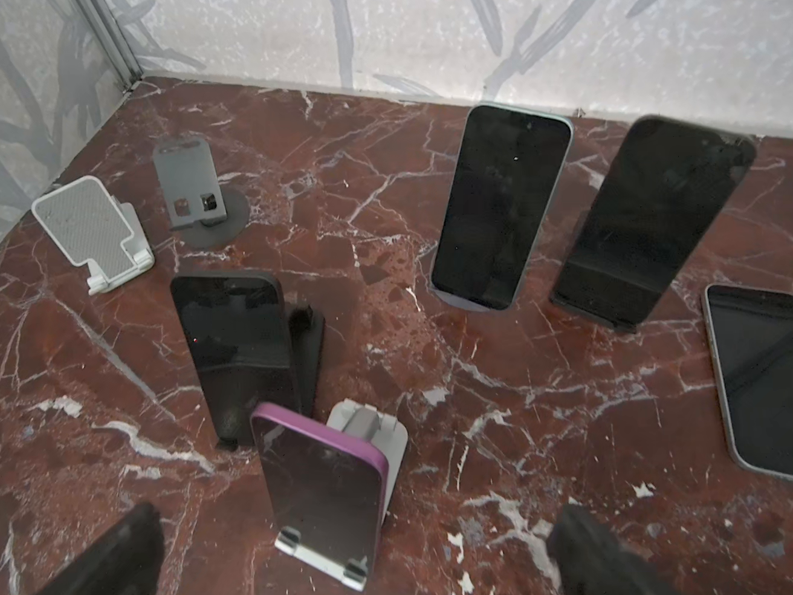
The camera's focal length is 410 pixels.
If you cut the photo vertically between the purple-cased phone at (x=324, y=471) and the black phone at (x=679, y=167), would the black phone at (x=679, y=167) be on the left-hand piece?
no

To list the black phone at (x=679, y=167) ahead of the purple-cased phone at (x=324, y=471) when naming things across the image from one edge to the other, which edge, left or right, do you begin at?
right

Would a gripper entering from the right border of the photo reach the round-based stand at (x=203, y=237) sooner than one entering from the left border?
no

